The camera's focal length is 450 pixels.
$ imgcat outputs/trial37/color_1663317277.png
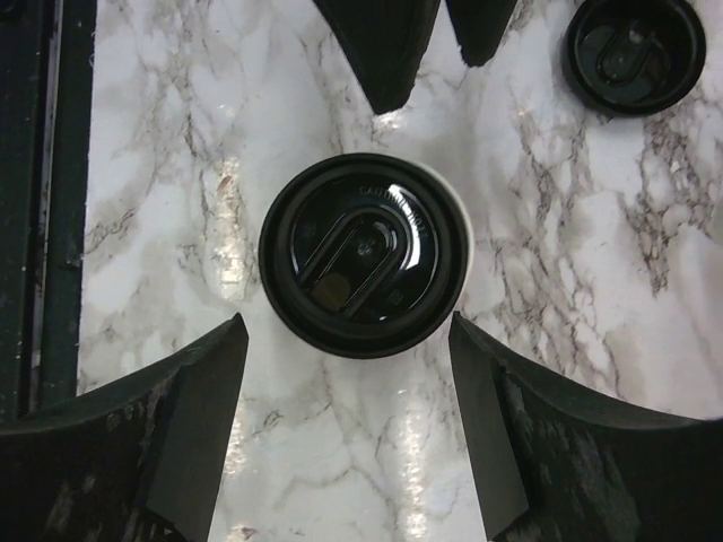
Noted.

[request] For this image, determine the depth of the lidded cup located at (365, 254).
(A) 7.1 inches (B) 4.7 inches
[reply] A
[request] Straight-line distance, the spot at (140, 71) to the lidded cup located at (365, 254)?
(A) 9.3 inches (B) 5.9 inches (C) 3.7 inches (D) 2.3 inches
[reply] A
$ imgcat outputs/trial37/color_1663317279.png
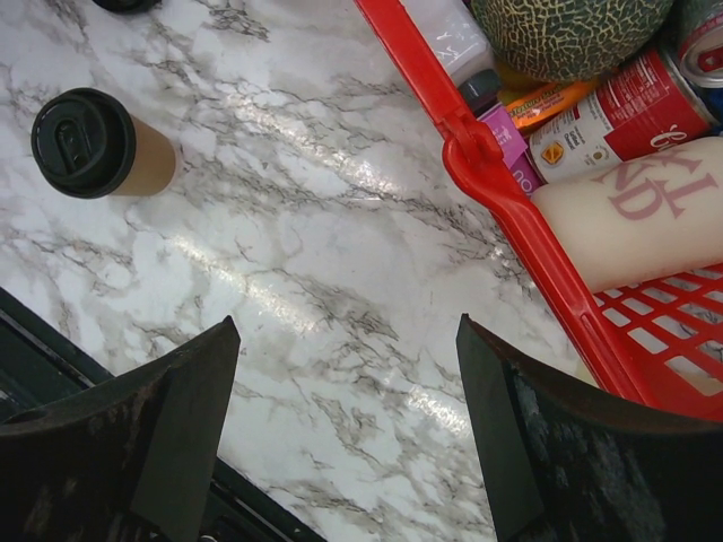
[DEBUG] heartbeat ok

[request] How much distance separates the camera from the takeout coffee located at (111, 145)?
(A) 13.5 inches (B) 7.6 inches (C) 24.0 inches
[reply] A
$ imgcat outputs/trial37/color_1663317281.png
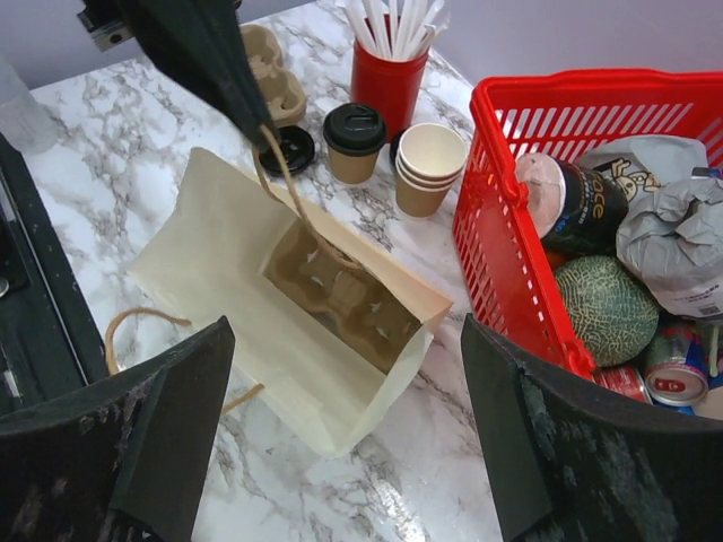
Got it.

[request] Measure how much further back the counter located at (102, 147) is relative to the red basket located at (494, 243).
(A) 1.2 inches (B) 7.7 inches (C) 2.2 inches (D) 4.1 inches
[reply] B
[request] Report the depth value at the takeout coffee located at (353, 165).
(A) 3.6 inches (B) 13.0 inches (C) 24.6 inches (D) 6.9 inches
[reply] C
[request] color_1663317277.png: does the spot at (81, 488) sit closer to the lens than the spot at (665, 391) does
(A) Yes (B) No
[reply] A
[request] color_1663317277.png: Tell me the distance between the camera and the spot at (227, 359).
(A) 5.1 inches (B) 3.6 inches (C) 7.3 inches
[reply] A
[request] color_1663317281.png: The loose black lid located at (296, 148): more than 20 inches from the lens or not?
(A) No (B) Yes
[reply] B
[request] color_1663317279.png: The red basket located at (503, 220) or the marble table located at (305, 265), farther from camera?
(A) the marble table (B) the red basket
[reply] A
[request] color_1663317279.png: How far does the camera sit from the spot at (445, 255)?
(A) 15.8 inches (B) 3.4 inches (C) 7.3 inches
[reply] A
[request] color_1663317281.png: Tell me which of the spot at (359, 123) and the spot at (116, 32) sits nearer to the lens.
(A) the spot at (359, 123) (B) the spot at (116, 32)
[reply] B
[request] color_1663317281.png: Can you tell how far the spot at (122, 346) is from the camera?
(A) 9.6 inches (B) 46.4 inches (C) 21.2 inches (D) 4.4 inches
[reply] C
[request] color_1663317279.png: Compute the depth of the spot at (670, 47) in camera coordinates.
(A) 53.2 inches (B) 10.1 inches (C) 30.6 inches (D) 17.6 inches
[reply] B
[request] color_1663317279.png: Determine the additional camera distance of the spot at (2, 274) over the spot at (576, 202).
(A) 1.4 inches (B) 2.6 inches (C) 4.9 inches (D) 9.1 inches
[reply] D
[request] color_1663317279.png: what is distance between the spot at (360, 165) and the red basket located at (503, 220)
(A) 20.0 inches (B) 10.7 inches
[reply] B
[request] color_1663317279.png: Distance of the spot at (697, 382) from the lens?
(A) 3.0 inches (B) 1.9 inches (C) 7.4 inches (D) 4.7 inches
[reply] C
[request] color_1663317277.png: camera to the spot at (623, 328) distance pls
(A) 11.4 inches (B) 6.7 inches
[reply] A
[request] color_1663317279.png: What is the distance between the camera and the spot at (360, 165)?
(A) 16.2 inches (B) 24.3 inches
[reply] A
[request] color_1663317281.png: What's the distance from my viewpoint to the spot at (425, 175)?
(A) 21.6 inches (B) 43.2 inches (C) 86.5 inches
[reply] A
